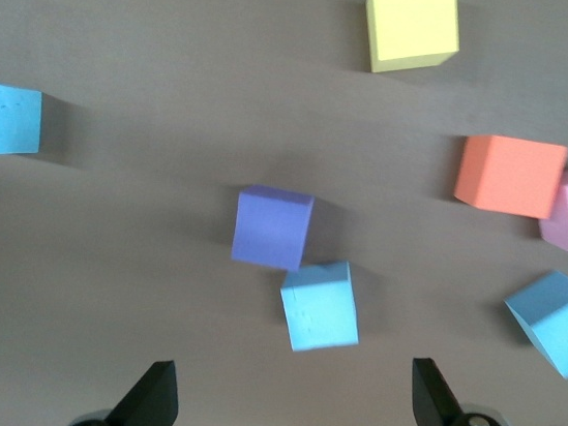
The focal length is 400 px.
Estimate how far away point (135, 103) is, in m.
0.380
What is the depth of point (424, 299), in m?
0.407
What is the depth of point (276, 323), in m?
0.422
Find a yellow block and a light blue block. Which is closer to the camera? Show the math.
Yellow block: pixel (412, 6), depth: about 29.7 cm
Light blue block: pixel (13, 108), depth: about 35.4 cm
Compare the depths: 29.7 < 35.4
Closer to the camera: yellow block
